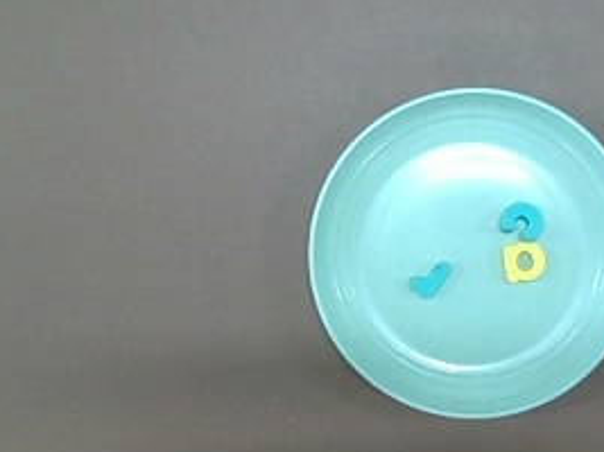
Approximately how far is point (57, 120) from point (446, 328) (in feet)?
0.91

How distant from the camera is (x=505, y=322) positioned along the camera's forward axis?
531 mm

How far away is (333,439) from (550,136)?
0.23 metres

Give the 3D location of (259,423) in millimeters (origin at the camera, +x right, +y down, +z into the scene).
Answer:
(-27, 128, 563)

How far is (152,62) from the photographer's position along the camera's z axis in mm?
561

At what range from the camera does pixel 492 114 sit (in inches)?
20.51

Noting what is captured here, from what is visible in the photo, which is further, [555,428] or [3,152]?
[3,152]

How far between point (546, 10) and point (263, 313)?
0.26 meters

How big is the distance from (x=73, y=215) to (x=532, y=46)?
306 millimetres

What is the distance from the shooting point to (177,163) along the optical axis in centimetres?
56.2

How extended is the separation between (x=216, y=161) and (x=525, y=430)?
259 millimetres

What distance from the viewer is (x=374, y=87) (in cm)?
54.3

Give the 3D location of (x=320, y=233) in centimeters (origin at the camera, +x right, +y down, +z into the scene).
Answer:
(1.2, 0.5, 52.7)

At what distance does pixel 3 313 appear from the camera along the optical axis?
0.58m

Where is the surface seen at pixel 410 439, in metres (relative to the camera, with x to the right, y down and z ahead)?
(0.070, 0.137, 0.549)

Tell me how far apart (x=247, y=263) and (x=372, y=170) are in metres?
0.10

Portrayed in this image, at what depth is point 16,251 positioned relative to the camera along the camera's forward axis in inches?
22.80

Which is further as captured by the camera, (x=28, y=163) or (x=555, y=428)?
(x=28, y=163)

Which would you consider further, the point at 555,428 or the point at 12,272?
the point at 12,272

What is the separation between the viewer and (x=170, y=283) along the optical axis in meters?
0.57

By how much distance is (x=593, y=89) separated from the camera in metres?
0.53
